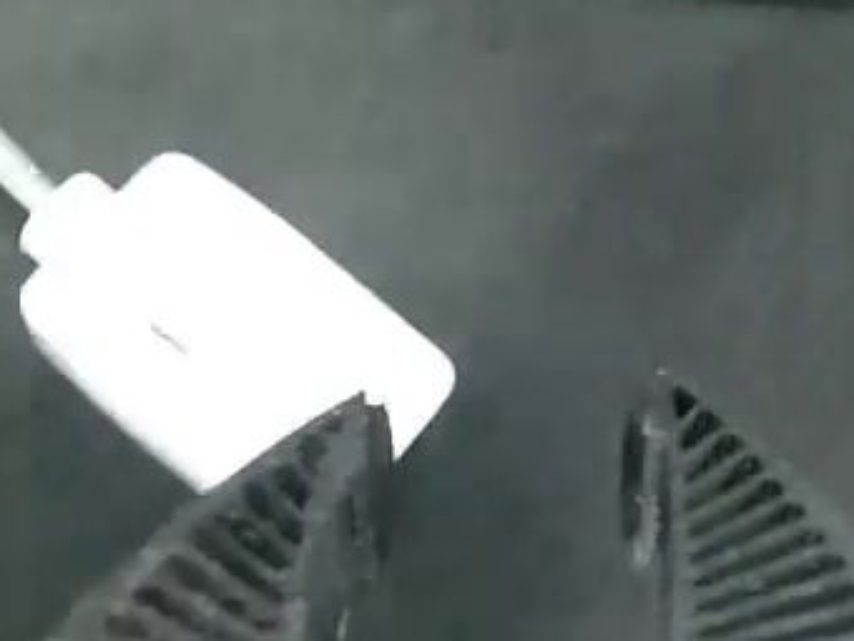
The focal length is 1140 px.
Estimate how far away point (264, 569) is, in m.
0.10
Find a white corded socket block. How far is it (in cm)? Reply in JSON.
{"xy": [197, 317], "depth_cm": 15.0}
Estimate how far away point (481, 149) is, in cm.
18.2
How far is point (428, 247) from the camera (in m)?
0.17
